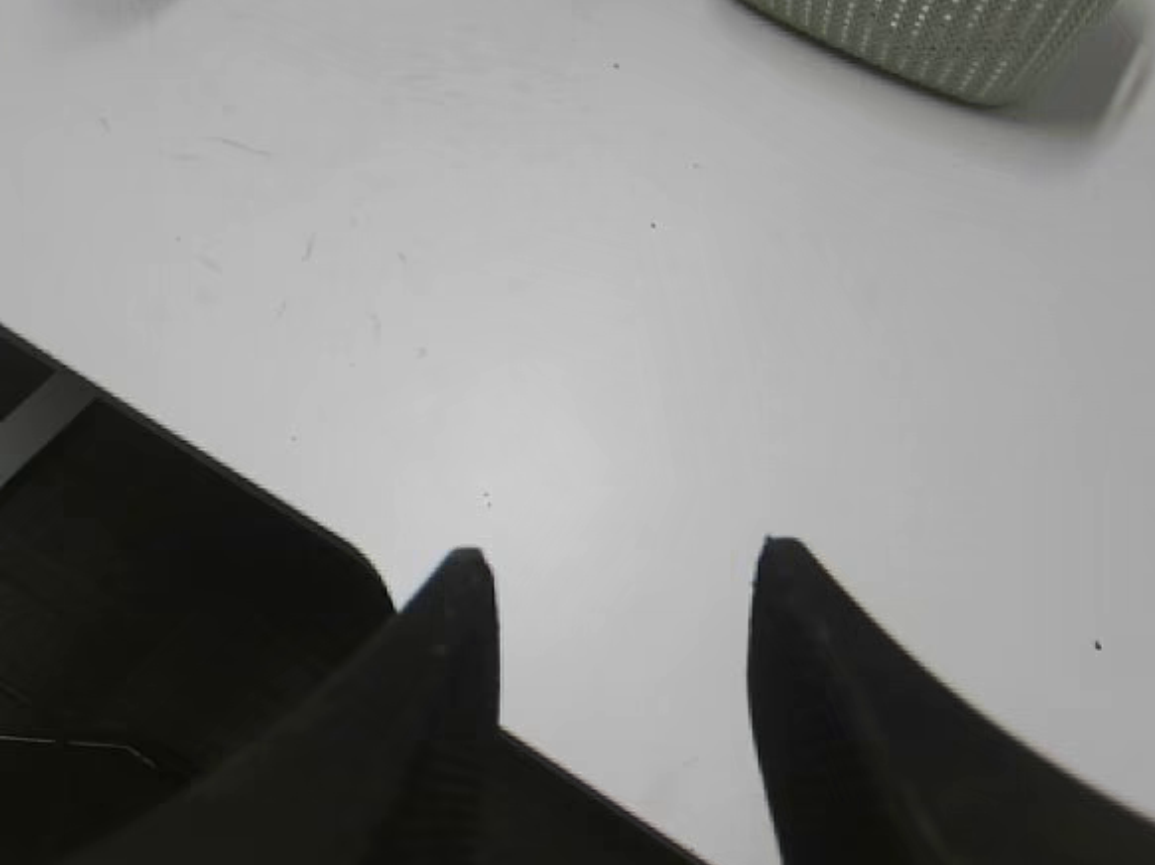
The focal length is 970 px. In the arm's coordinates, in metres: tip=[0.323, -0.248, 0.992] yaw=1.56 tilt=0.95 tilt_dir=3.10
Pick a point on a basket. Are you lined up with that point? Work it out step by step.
Basket: at (973, 38)
Spot straight below the gripper: (594, 839)
Offset right in the picture ≈ 0.167 m
Offset up in the picture ≈ 0.325 m
Picture right, in the arm's axes = (cos(yaw), sin(yaw)) = (cos(1.56), sin(1.56)) = (0.011, 1.000)
Picture up, in the arm's axes = (-sin(yaw), cos(yaw)) = (-1.000, 0.011)
Move = offset right × picture right + offset up × picture up = 0.167 × (0.011, 1.000) + 0.325 × (-1.000, 0.011) = (-0.323, 0.171) m
New position = tip + move = (0.323, -0.248) + (-0.323, 0.171) = (0.000, -0.077) m
Length of the move = √((-0.323)² + 0.171²) = 0.365 m
Lined up (within 0.02 m)? 0.365 ≥ 0.02, so no
